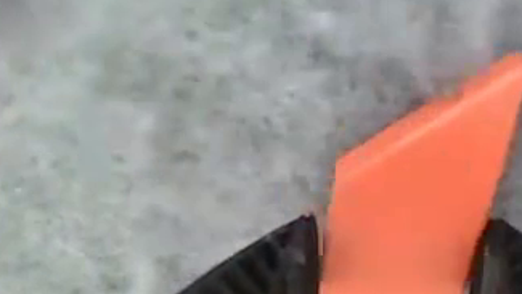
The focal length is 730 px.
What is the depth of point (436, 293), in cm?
12.0
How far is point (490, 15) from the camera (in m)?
0.11
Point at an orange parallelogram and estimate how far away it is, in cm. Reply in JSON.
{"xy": [429, 164], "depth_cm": 11.0}
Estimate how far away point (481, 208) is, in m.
0.11
